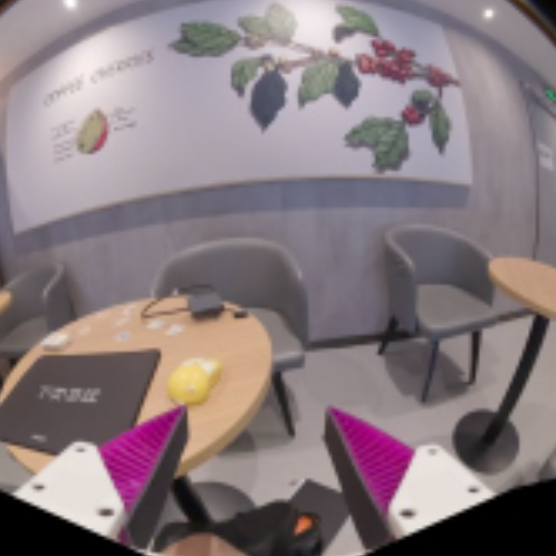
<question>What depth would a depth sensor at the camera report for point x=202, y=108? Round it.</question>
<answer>1.26m</answer>
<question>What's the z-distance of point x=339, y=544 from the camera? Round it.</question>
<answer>0.65m</answer>
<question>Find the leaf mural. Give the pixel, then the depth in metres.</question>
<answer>x=316, y=68, 1.20m</answer>
